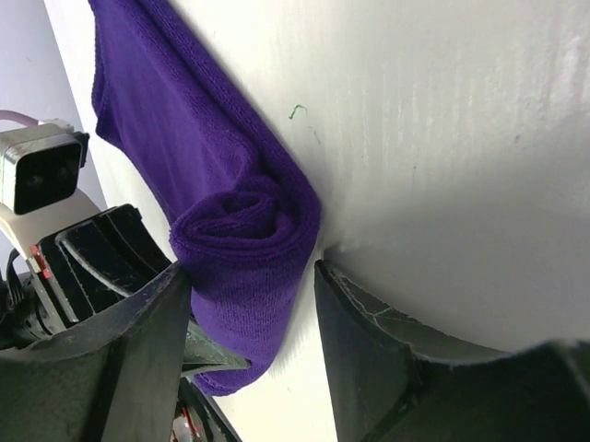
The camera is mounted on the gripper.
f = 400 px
Taken left-right from the claw, the deep purple towel at (x=237, y=246) is located 0.005 meters left.
The deep purple towel at (x=237, y=246) lies at roughly 0.134 meters from the camera.
